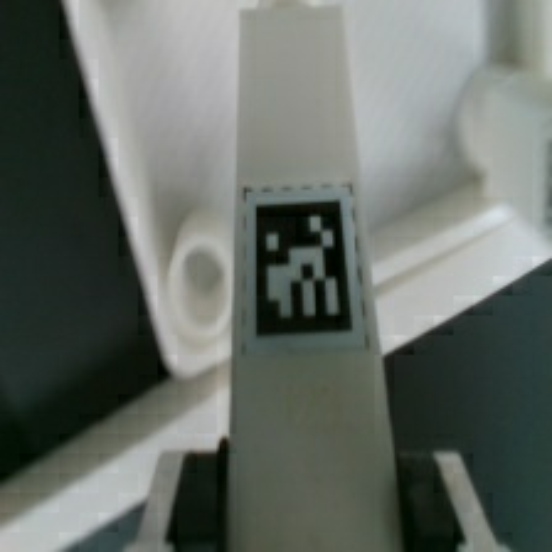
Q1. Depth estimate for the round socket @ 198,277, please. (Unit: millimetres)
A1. Estimated at 219 mm.

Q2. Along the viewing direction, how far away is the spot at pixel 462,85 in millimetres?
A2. Around 220 mm.

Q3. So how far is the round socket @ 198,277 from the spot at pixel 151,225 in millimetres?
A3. roughly 30 mm

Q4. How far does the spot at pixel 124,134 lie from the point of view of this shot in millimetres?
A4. Roughly 202 mm from the viewpoint.

